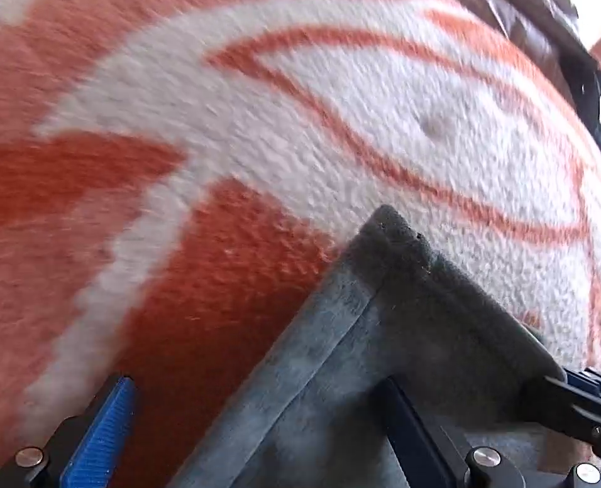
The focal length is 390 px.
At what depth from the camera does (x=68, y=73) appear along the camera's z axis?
0.414ft

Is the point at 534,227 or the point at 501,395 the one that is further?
the point at 534,227

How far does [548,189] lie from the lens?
0.717 feet

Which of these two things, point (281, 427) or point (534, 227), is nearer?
point (281, 427)

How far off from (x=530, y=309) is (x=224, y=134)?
0.163 metres

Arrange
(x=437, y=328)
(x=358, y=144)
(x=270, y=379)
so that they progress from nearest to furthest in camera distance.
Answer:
(x=270, y=379) → (x=437, y=328) → (x=358, y=144)

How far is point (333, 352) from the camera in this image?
0.110 m

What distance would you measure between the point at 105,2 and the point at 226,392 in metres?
0.189

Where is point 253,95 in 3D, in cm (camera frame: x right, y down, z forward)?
(-1.9, -6.3, 15.4)

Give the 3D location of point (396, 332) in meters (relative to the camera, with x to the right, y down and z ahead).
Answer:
(0.031, 0.027, 0.117)

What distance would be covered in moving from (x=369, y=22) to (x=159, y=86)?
14.9cm

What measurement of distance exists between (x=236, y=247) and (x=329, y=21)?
15.5cm

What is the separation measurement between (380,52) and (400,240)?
5.51 inches

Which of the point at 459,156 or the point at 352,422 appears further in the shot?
the point at 459,156

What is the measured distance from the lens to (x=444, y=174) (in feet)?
0.594

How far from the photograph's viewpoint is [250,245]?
0.130 metres

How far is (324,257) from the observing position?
13.9 centimetres

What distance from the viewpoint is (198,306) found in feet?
0.380

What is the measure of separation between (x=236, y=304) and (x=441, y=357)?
71 millimetres

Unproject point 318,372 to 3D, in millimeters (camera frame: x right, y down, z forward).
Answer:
(6, 37, 107)

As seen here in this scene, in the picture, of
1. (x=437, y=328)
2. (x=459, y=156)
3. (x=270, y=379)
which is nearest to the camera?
(x=270, y=379)

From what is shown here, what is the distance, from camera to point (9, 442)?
0.254 feet

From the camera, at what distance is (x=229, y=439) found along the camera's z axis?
0.289 feet
